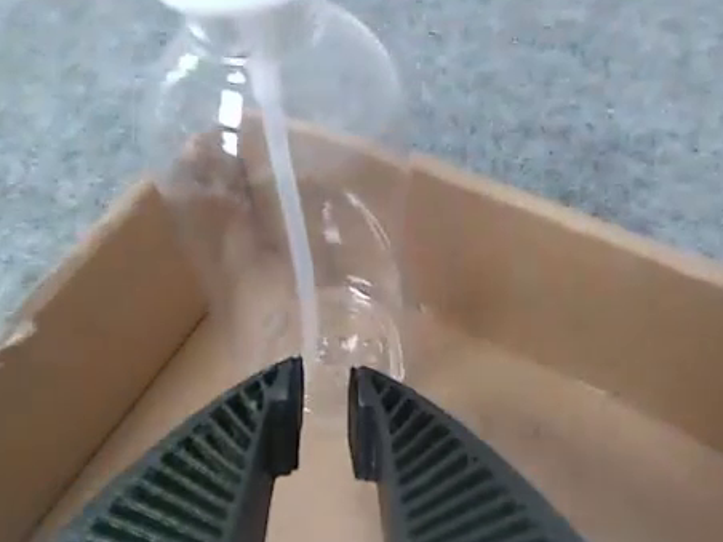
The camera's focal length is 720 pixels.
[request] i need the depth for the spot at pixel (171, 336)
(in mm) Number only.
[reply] 180
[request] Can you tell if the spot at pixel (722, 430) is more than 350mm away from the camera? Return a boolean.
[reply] false
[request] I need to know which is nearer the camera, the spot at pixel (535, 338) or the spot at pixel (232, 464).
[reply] spot at pixel (232, 464)
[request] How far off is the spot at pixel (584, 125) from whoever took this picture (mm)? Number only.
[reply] 219
